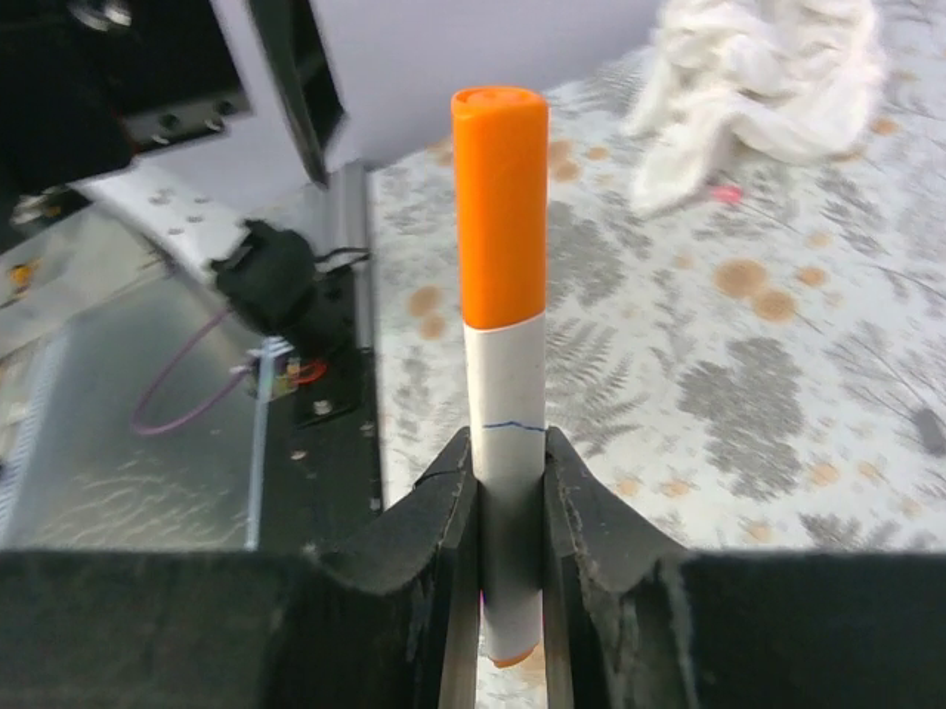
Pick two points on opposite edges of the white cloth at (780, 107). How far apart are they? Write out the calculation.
Actual size ≈ 21.7 cm
Edges: (633, 107), (874, 107)
Apparent size = 874 - 633 = 241 px
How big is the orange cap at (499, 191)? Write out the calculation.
Actual size ≈ 3.1 cm
Edges: (499, 87), (499, 327)
Apparent size = 327 - 87 = 240 px
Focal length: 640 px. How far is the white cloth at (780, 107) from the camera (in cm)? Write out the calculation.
Distance = focal length · actual size / apparent size = 640 · 21.7 / 241 = 57.6 cm
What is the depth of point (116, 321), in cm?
84.7
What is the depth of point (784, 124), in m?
0.533
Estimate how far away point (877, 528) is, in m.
0.389
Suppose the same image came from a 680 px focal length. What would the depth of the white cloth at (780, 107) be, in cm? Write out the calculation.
Distance = focal length · actual size / apparent size = 680 · 21.7 / 241 = 61.2 cm
